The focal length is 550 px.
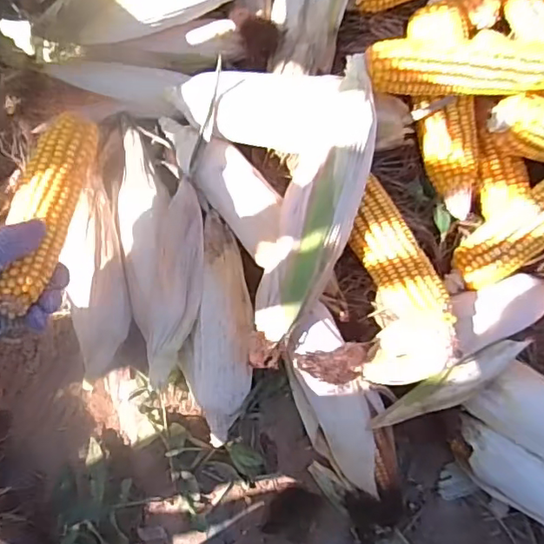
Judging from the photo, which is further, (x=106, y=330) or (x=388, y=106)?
(x=388, y=106)

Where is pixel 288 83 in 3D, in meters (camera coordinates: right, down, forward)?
(0.008, -0.172, 0.541)

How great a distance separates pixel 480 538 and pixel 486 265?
0.902 feet

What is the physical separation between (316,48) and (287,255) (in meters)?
0.212

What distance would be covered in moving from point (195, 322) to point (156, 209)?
0.116m

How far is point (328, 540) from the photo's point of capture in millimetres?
564

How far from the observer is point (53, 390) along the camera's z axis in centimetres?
54.8

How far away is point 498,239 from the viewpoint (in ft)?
1.758

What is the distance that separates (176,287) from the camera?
0.529m

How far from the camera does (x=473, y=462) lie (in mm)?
555

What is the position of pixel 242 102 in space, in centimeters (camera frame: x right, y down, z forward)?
(-3.4, -15.8, 53.9)

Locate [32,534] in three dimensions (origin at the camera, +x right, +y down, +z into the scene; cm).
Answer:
(-24.5, 27.1, 51.5)

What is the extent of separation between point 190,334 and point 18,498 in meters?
0.251

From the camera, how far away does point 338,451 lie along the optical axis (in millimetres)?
544

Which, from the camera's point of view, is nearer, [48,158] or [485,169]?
[48,158]

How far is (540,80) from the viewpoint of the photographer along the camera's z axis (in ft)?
1.727

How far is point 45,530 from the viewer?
1.708 ft

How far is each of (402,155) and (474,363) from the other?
20.8 centimetres

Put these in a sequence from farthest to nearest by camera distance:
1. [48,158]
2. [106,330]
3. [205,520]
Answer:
1. [205,520]
2. [106,330]
3. [48,158]

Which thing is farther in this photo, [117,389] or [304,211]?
[117,389]

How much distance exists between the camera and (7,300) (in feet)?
1.226

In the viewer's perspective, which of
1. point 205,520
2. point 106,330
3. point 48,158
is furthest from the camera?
point 205,520

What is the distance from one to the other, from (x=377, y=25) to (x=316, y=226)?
0.229m
